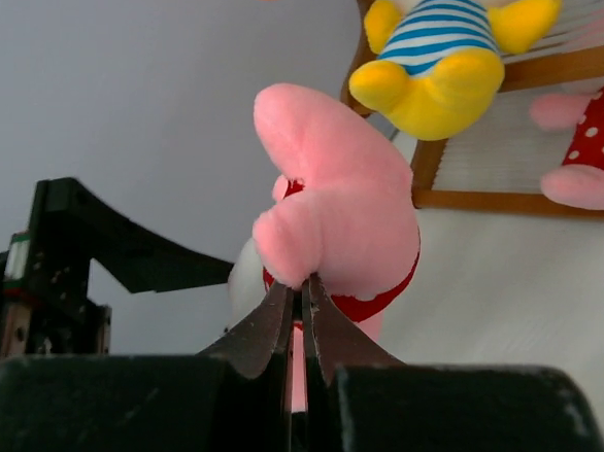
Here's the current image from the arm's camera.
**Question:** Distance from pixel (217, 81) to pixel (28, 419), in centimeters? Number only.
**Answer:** 53.5

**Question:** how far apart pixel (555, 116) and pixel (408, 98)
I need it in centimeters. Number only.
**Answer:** 14.7

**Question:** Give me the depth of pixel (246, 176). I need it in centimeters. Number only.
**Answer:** 59.3

